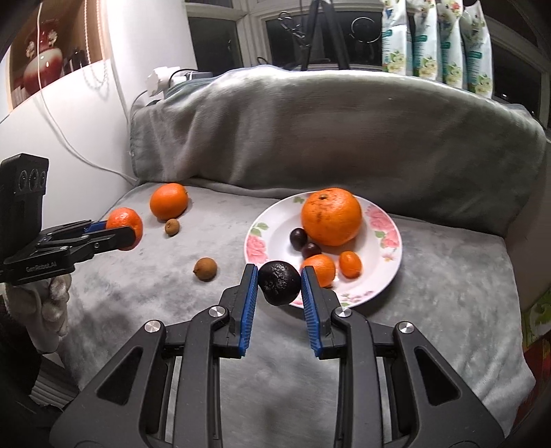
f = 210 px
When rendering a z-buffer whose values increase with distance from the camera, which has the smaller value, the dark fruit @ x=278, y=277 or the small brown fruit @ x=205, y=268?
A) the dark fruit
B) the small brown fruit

A

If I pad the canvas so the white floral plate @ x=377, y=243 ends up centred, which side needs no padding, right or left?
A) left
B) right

A

